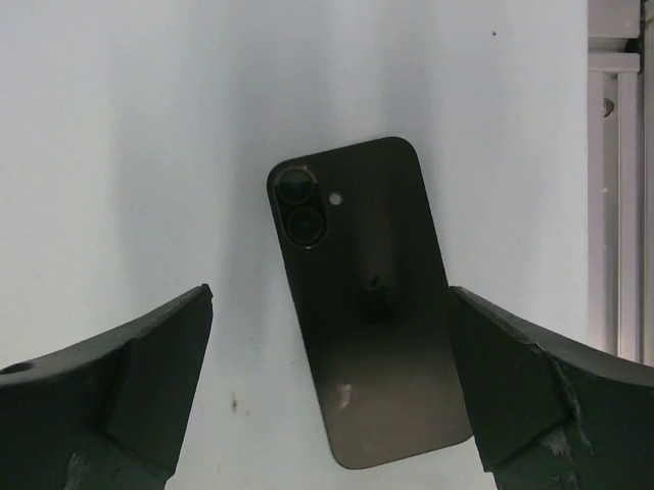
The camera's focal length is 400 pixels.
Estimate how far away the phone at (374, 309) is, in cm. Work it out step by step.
Actual span ≈ 14.9 cm
Edge pixels: (336, 149), (409, 455)
Apparent span = √((409 - 336)² + (455 - 149)²) = 315 px
Depth = focal length · actual span / apparent span = 400 · 14.9 / 315 = 18.9 cm
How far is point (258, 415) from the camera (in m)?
0.189
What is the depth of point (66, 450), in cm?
6.9
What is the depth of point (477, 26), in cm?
19.2
